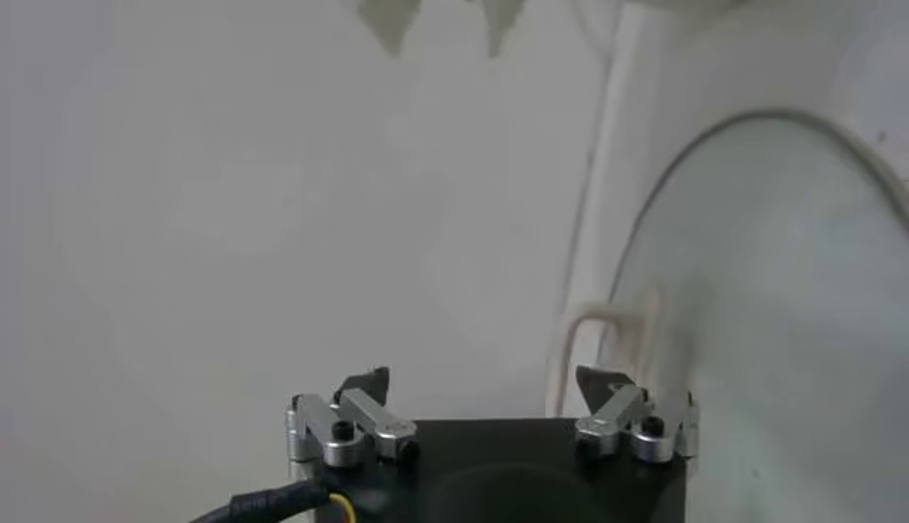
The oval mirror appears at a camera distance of 0.20 meters.
